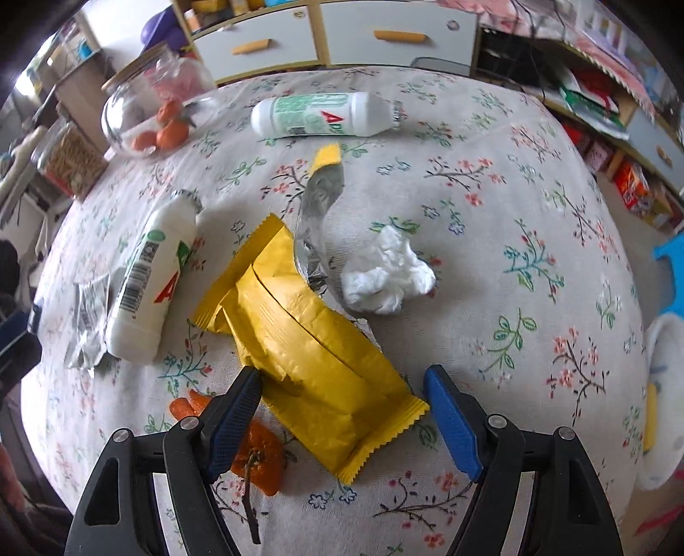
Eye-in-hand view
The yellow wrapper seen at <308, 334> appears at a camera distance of 10.7 centimeters.
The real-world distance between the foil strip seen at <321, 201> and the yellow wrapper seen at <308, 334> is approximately 6.2 centimeters.
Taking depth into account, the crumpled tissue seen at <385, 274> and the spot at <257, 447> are 9.7 centimeters apart.
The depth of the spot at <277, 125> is 16.5 centimeters.
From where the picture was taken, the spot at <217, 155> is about 18.9 centimeters away.
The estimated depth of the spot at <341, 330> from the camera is 10.6 centimeters.
